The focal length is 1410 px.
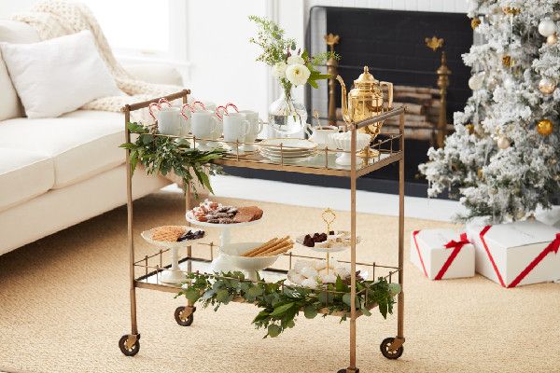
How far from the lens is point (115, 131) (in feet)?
20.5

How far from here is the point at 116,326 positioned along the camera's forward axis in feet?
16.3

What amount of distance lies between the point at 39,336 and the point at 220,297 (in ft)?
2.79

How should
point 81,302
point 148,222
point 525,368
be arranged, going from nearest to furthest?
point 525,368, point 81,302, point 148,222

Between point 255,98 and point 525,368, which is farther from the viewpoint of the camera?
point 255,98

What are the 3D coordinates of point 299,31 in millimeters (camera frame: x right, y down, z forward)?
(103, -840, 7602)

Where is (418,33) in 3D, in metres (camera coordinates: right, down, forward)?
(0.72, -0.79, 7.28)

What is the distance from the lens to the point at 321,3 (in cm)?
756

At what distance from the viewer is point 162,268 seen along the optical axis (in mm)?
4710

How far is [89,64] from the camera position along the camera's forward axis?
683 cm

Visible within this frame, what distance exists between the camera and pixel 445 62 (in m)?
7.21

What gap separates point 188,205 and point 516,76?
64.4 inches

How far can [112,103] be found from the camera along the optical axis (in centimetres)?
679

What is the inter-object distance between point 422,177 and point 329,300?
3177mm

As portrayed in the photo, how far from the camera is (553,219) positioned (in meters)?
6.40

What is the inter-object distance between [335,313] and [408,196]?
10.2 ft

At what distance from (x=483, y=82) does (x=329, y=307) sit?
2.16 meters

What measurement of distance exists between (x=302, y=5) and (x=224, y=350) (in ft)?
10.8

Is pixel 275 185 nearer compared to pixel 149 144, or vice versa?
pixel 149 144

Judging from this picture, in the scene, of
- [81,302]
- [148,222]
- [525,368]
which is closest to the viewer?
[525,368]

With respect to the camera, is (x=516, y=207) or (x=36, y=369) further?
(x=516, y=207)

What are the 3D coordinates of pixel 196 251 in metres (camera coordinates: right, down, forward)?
(-0.35, 0.28, 5.97)

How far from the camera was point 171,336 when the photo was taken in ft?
15.9
